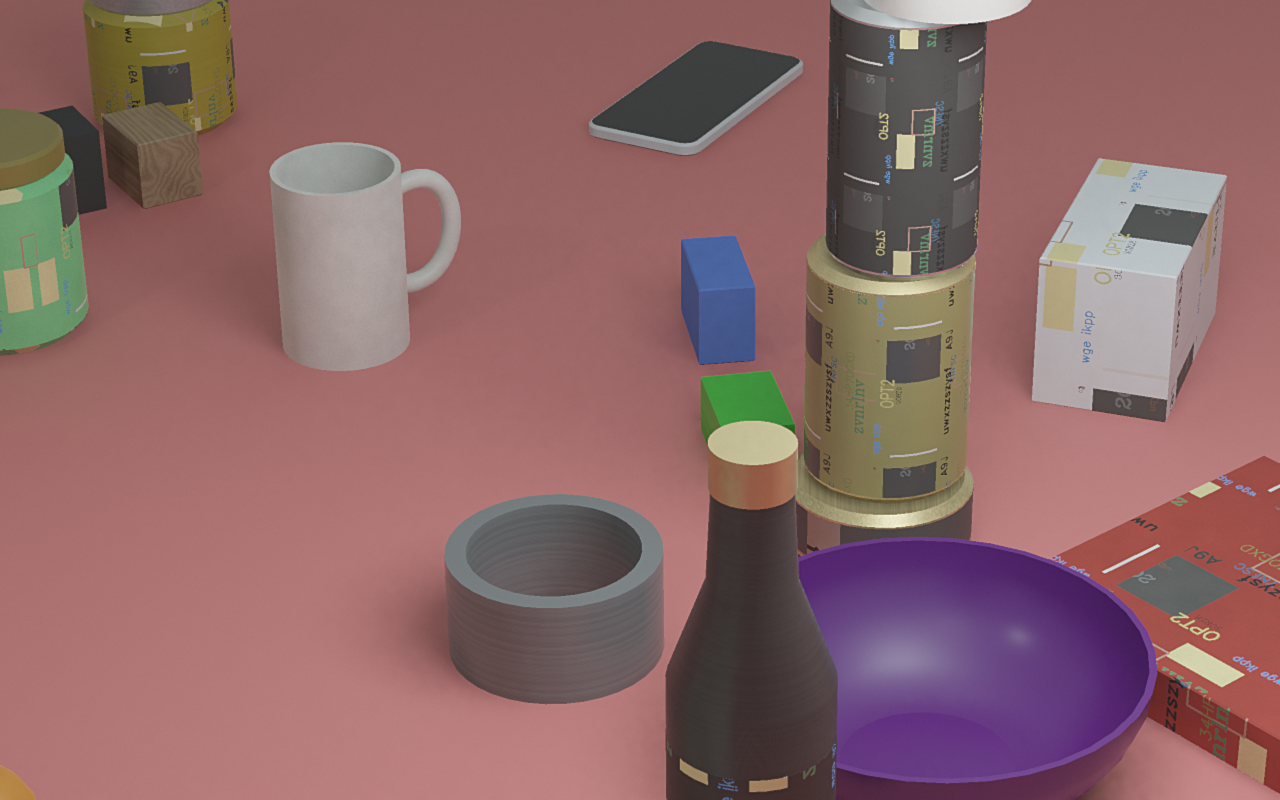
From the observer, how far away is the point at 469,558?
1326 millimetres

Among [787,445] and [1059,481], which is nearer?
[787,445]

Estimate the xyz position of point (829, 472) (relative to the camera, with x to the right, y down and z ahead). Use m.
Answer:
(0.085, 0.032, 1.371)

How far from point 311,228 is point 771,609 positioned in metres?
0.557

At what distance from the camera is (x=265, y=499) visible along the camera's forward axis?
1.449 metres

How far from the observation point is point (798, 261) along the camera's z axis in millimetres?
1668

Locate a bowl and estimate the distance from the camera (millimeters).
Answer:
(975, 670), 1292 millimeters

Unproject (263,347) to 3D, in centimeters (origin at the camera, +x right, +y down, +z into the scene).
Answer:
(-19.5, -2.7, 158.7)

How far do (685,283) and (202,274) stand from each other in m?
0.271

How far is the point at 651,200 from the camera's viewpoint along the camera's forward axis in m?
1.740

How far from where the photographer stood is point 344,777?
4.104ft

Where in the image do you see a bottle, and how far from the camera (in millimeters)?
(751,641), 1034 millimeters

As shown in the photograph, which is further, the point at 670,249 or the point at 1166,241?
the point at 670,249

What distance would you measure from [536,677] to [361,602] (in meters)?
0.116

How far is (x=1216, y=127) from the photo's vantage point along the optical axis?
1820mm

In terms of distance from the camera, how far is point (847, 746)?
4.129ft

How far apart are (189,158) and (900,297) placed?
1.863 ft

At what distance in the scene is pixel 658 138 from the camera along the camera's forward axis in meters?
1.796
